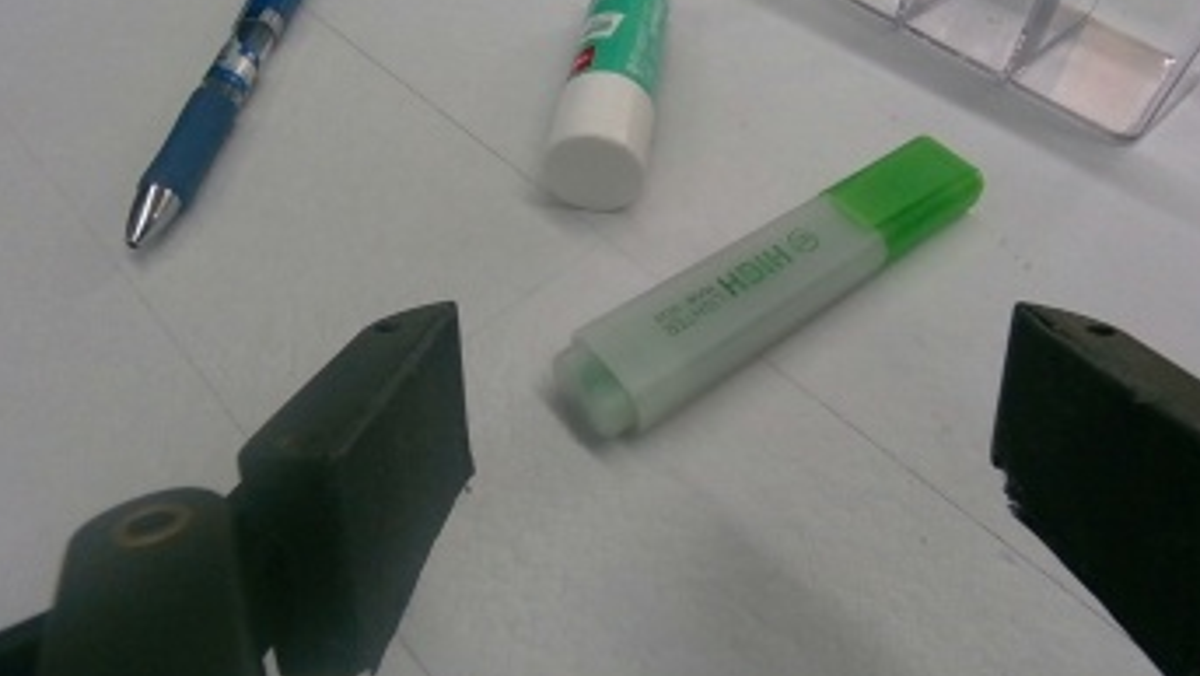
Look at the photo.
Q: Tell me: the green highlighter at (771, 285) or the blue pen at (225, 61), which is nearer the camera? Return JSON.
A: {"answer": "green highlighter"}
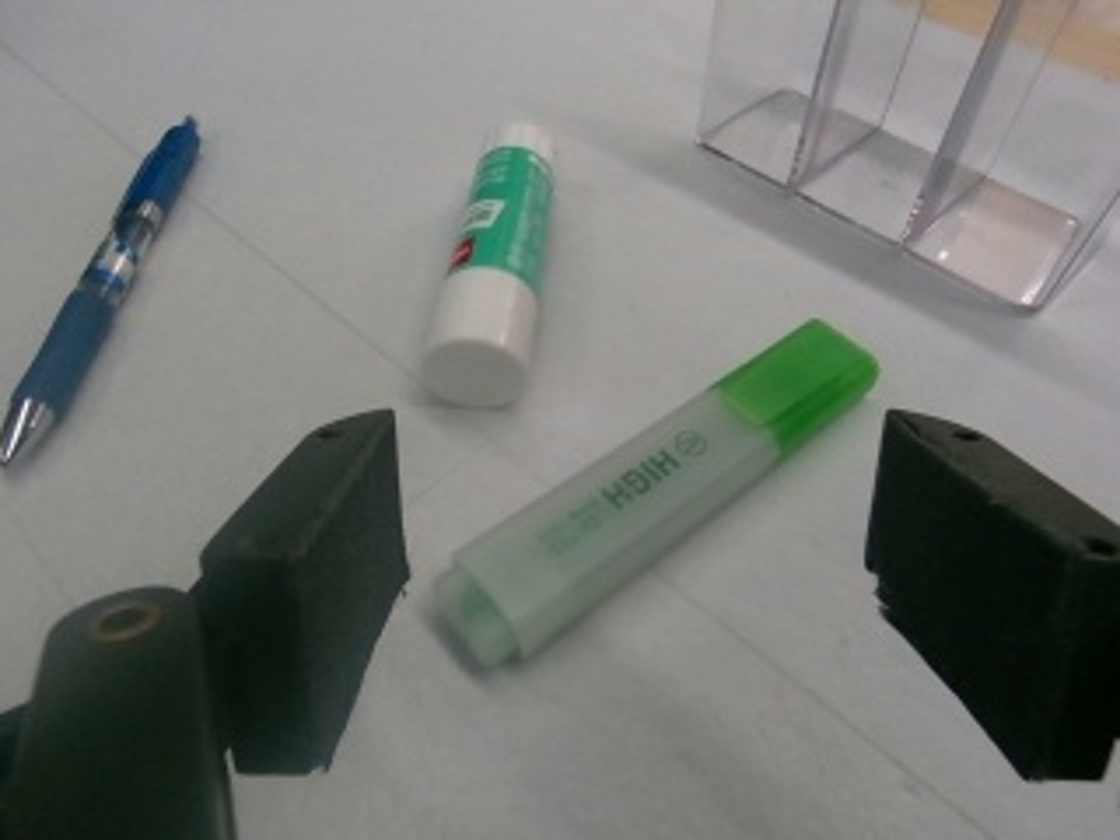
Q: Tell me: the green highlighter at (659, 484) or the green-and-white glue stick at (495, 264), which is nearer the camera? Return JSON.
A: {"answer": "green highlighter"}
